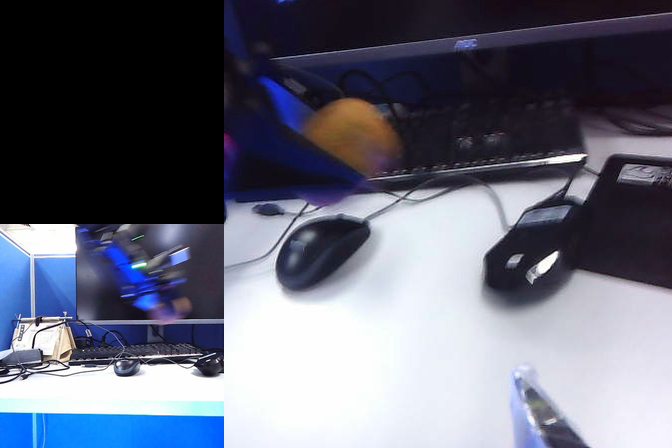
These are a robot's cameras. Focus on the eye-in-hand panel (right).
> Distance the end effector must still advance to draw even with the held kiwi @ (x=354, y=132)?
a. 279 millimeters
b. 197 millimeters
b.
